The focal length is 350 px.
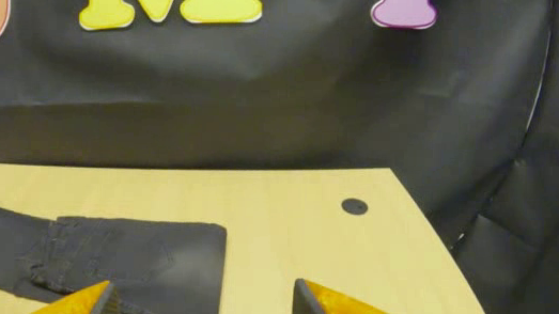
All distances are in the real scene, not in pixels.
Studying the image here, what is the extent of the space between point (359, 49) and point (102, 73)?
0.52 metres

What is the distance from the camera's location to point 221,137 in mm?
724

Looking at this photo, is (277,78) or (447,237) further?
(447,237)

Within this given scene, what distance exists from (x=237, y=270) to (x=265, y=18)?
495 millimetres

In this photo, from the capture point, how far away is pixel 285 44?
2.017ft

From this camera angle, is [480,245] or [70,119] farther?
[480,245]

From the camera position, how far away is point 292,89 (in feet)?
2.23

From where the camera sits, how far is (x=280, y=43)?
0.61 metres

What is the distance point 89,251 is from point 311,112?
20.80 inches

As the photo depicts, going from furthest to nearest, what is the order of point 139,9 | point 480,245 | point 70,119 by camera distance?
point 480,245
point 70,119
point 139,9

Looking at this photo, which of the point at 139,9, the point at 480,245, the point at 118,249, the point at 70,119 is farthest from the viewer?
the point at 480,245

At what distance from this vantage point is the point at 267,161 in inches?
31.02

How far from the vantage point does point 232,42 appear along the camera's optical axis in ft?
1.98

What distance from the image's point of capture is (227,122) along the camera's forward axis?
70.1 centimetres

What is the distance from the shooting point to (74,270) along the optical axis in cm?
42.6

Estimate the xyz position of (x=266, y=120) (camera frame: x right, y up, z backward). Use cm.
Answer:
(-2.6, 8.7, -71.6)

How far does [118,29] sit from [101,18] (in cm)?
4.3

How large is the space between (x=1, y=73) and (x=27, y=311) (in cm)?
57.5

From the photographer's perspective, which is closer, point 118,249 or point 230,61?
point 118,249

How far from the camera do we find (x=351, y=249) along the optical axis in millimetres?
562

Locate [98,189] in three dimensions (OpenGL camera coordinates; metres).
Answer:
(-0.380, -0.082, -0.655)

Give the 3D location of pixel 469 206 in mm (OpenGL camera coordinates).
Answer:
(578, -164, -908)

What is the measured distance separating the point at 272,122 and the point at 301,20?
0.811ft
